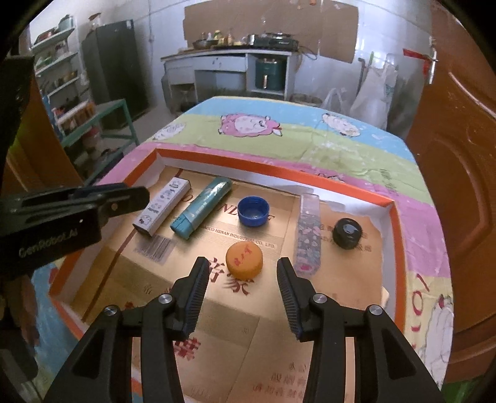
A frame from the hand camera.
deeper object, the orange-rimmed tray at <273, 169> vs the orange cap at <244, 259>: orange-rimmed tray
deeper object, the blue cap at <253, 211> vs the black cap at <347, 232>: blue cap
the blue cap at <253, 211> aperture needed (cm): 3
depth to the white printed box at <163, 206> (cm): 19
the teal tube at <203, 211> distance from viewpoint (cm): 18
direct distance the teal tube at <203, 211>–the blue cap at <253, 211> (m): 0.05
